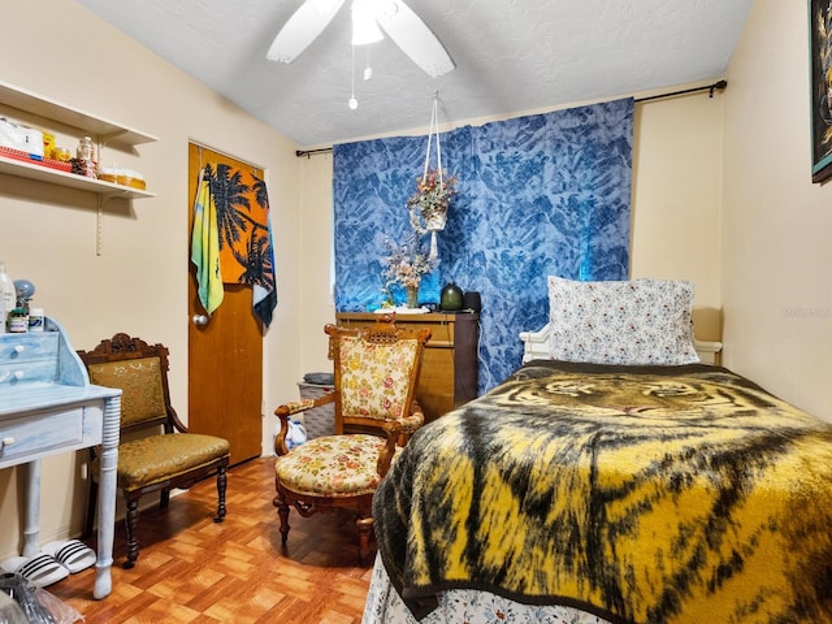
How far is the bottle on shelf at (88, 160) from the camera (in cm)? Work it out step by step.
Edge pixels: (85, 136), (89, 177)
Actual size ~ 19.8 cm
Apparent size = sqrt((89 - 85)**2 + (177 - 136)**2) = 41 px
Focal length ~ 450 px
Distance = focal length * actual size / apparent size = 450 * 19.8 / 41 = 217.3 cm
